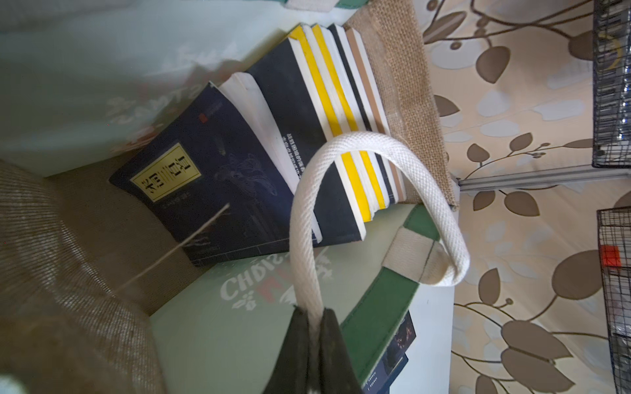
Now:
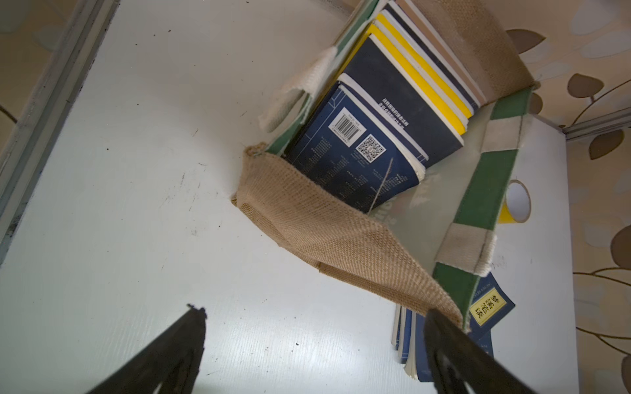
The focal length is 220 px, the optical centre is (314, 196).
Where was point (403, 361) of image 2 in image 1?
out of view
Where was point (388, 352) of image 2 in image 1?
out of view
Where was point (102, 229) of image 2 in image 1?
out of view
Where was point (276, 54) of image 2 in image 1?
hidden
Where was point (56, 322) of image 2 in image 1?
out of view
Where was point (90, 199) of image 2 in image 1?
out of view
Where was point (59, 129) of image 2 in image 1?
out of view
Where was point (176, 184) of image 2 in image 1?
out of view
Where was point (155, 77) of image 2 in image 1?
out of view
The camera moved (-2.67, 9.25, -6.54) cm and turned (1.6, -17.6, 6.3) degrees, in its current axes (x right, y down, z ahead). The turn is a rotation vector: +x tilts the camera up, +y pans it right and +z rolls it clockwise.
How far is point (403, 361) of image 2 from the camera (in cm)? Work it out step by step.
Same point in image 1: out of view, so can't triangulate
Depth by eye ≈ 38.6 cm
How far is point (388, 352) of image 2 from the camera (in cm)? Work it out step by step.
Same point in image 1: out of view, so can't triangulate
Depth by eye ≈ 38.3 cm
